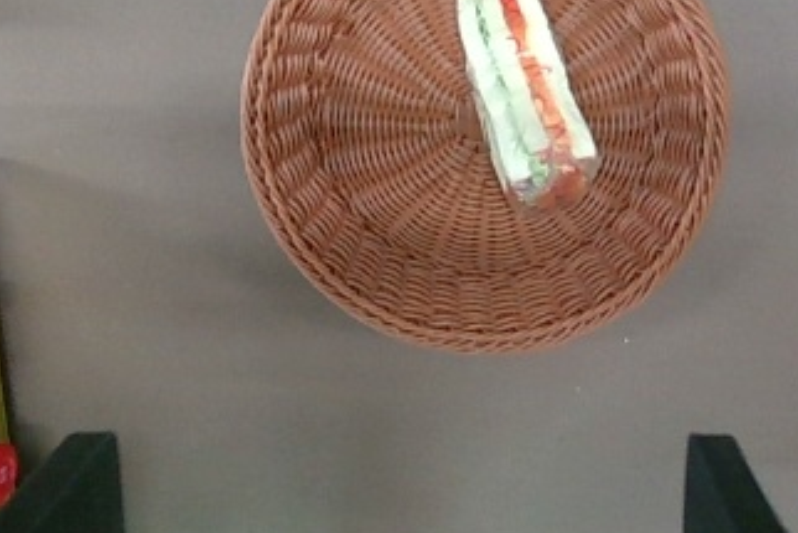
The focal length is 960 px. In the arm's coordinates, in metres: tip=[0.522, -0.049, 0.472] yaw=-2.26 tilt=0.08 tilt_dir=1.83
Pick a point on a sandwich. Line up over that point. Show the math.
Sandwich: at (526, 85)
Spot straight below the gripper: (487, 76)
Offset right in the picture ≈ 0.023 m
Offset up in the picture ≈ -0.002 m
Picture right, in the arm's axes = (cos(yaw), sin(yaw)) = (cos(-2.26), sin(-2.26)) = (-0.636, -0.772)
Picture up, in the arm's axes = (-sin(yaw), cos(yaw)) = (0.772, -0.636)
Move = offset right · picture right + offset up · picture up = 0.023 · (-0.636, -0.772) + (-0.002) · (0.772, -0.636) = (-0.016, -0.016) m
New position = tip + move = (0.522, -0.049) + (-0.016, -0.016) = (0.506, -0.065) m
Length of the move = √((-0.016)² + (-0.016)²) = 0.023 m
Lined up before the move (within 0.02 m)? 0.023 ≥ 0.02, so no
